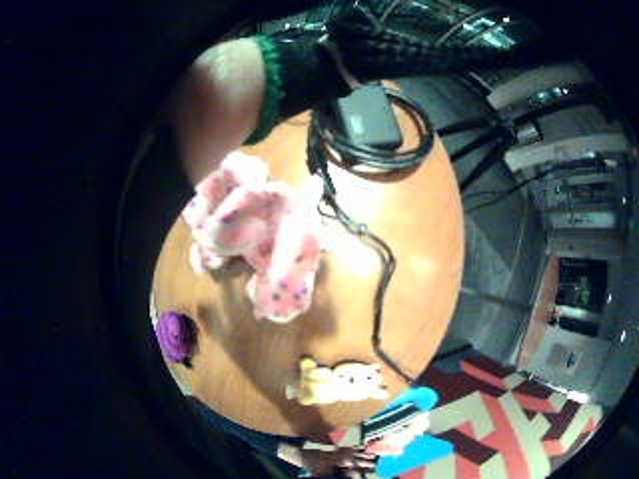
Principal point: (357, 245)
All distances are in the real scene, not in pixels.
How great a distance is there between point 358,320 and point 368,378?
0.087 m

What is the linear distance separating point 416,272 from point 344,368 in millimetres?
156

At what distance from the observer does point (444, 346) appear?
161.6cm

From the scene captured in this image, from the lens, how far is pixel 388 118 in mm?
147

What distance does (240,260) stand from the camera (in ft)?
0.473

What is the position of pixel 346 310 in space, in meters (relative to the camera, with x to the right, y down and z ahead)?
(-0.013, 0.077, 0.169)

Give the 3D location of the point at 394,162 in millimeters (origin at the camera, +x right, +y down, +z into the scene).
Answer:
(42, -94, 156)

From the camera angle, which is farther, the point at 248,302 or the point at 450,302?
the point at 450,302

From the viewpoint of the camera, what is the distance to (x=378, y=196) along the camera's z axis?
180 mm

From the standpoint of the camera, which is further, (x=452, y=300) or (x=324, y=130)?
(x=452, y=300)

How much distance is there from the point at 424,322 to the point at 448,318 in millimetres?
48

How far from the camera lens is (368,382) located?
0.151 metres

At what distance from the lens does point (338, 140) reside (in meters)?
0.146

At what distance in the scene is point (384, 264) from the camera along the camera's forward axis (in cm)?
17.9

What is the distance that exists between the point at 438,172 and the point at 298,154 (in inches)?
7.74

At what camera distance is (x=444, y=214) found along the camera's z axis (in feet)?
0.645

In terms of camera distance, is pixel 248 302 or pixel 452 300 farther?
pixel 452 300

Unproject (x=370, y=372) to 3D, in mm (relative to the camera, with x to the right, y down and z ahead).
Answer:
(17, 167, 158)

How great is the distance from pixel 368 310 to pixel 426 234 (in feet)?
0.403

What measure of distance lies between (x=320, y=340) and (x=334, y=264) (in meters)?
0.097

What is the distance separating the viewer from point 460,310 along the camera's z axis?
1638mm
